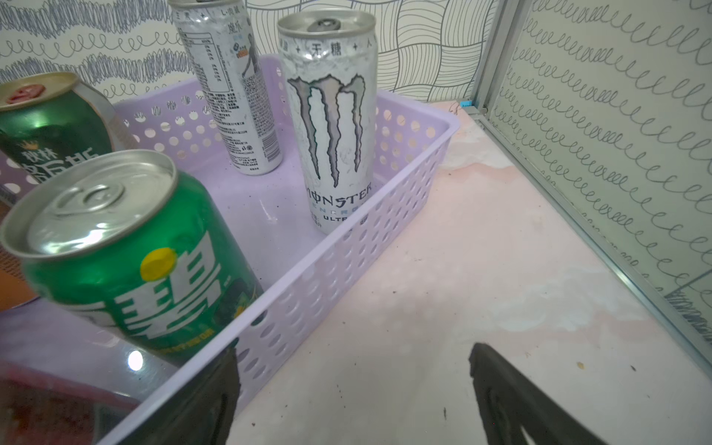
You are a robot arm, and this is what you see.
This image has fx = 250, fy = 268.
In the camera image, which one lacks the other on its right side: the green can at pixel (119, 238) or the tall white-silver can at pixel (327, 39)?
the tall white-silver can
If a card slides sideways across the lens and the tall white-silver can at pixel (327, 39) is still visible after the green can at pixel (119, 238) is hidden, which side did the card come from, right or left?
left
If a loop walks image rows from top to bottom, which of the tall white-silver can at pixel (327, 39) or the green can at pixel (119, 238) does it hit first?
the tall white-silver can
